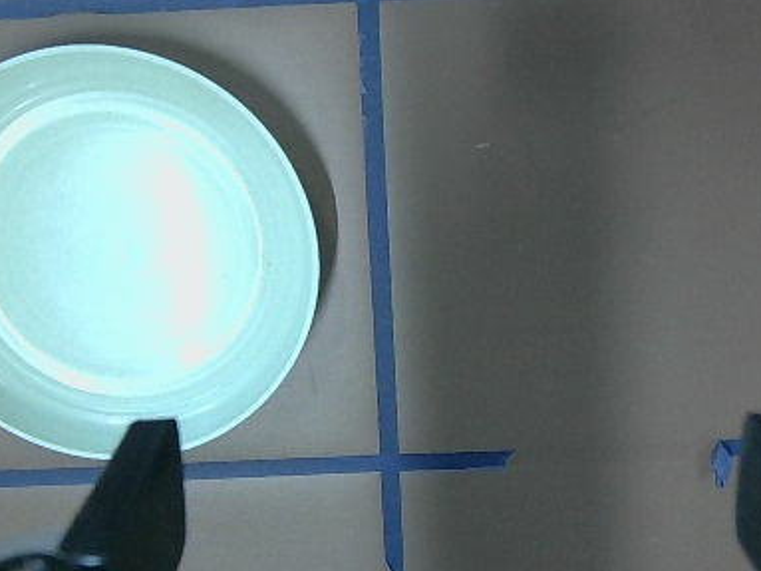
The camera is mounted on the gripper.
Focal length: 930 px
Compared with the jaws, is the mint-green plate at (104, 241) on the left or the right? left
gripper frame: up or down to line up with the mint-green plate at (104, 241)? down
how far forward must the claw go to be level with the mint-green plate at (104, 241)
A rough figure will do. 28 centimeters
